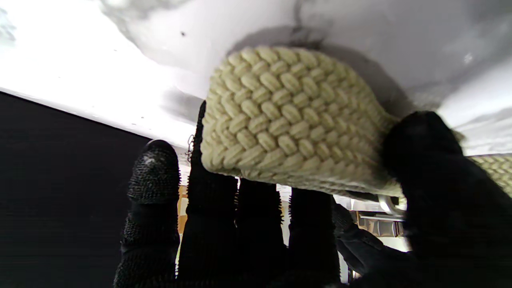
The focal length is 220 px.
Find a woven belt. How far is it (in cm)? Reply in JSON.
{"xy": [288, 116], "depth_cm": 5.9}
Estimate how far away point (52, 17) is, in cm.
6.2
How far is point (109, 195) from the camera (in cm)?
14.7
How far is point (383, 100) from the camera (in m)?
0.09
